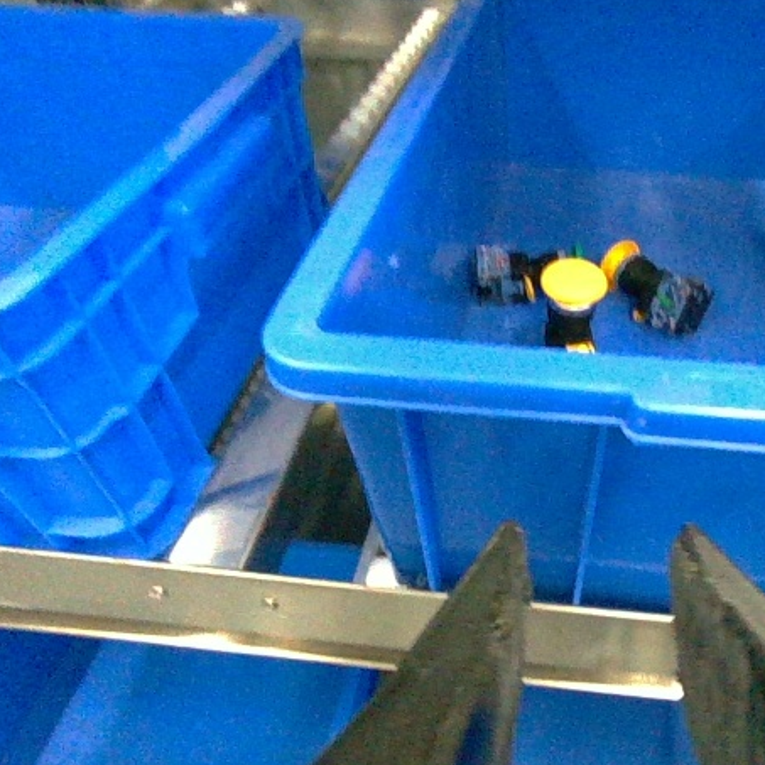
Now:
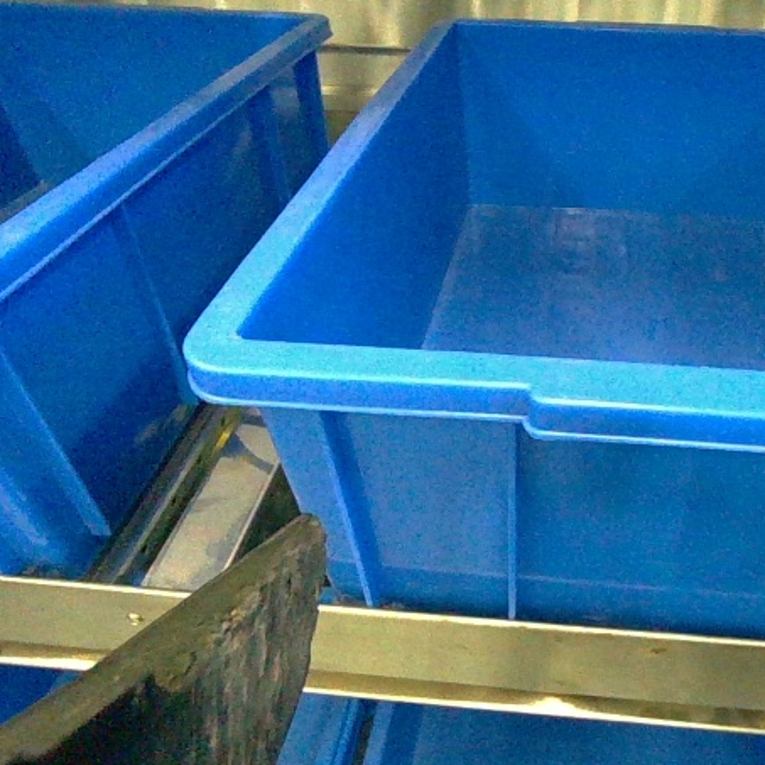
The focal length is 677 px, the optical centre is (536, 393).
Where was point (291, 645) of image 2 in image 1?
on the gripper
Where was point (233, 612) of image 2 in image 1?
on the gripper
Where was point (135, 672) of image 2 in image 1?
on the gripper
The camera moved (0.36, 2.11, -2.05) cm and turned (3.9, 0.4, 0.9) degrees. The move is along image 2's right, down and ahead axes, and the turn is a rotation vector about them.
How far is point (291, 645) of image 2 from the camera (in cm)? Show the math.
Match in image 1: it moves with the camera, so can't triangulate
Estimated depth ≈ 9.0 cm
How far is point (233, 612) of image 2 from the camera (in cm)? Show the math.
Match in image 1: it moves with the camera, so can't triangulate
Estimated depth ≈ 7.6 cm
